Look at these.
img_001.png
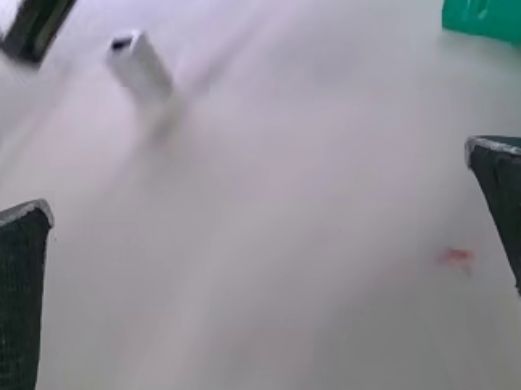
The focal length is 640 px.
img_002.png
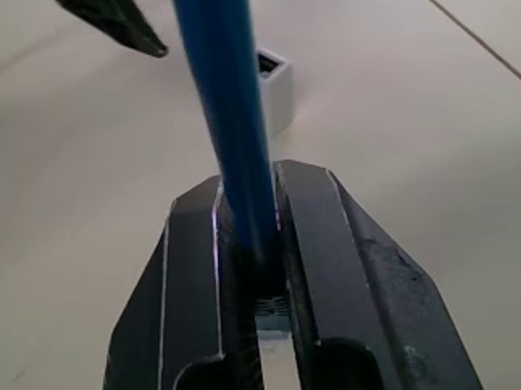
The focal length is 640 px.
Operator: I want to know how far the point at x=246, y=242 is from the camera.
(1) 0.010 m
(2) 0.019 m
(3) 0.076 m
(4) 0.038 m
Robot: (3) 0.076 m
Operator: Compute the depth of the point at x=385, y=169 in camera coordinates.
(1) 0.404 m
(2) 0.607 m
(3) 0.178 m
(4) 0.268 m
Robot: (4) 0.268 m
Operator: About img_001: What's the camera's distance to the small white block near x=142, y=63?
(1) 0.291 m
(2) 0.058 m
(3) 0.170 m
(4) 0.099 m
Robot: (1) 0.291 m
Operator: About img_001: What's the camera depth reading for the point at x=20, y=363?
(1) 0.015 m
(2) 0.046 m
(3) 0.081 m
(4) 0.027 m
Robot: (3) 0.081 m
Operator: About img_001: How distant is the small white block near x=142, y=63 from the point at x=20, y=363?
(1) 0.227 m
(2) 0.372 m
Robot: (1) 0.227 m
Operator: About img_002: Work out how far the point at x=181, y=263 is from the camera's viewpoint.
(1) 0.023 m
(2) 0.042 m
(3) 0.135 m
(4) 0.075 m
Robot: (4) 0.075 m
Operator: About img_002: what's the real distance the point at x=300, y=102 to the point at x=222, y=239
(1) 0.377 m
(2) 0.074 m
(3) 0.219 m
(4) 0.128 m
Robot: (3) 0.219 m
